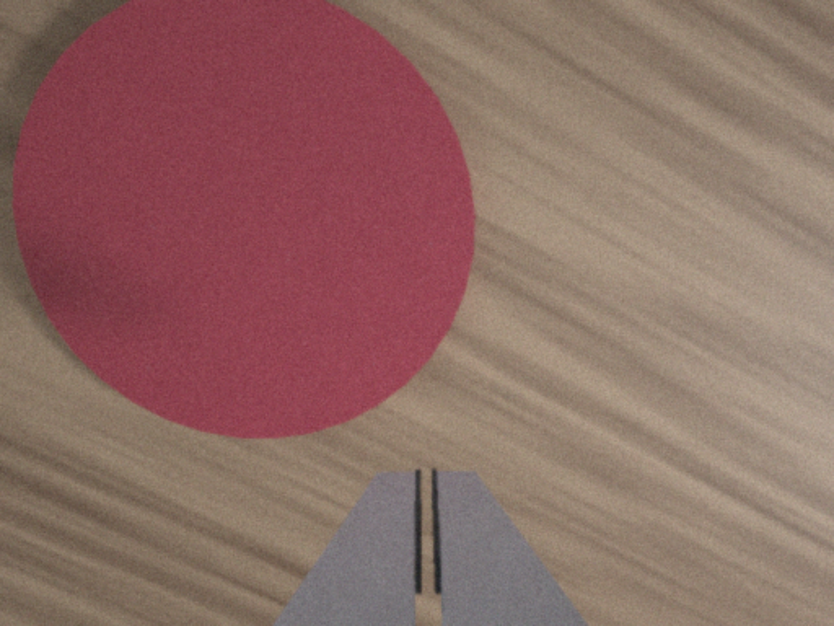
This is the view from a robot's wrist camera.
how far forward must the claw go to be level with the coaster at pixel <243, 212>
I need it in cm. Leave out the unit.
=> 3.7
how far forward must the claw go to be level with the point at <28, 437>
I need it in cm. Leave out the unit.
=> 3.9
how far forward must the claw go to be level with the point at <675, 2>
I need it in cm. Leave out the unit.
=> 4.3
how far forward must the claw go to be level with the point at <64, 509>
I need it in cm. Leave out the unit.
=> 3.9
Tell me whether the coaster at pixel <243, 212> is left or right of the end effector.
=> left
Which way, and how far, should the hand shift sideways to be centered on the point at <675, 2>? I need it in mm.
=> 49 right
